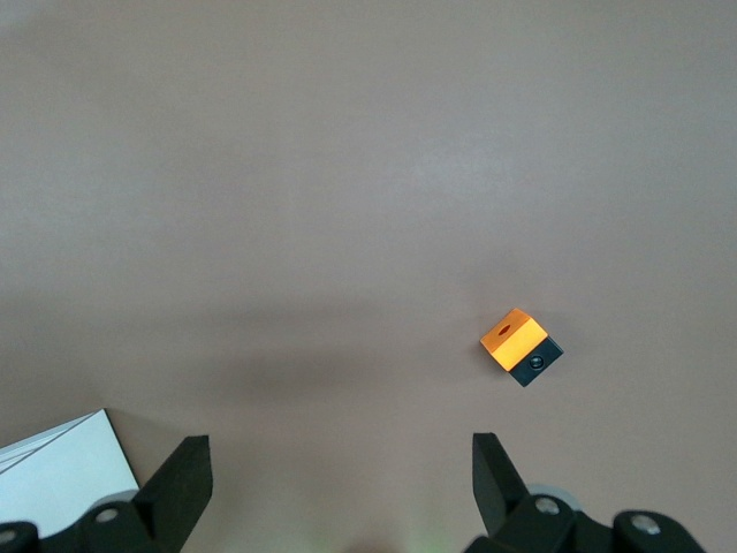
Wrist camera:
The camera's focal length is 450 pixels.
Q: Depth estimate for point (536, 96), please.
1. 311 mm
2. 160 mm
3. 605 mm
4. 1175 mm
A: 3
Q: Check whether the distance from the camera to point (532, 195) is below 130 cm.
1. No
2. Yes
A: 2
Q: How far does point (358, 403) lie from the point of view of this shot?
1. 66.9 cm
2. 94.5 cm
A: 1
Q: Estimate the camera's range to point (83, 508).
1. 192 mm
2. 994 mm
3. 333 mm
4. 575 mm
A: 4
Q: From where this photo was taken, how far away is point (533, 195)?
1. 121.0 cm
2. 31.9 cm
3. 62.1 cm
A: 3
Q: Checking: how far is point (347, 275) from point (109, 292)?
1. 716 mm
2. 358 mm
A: 2
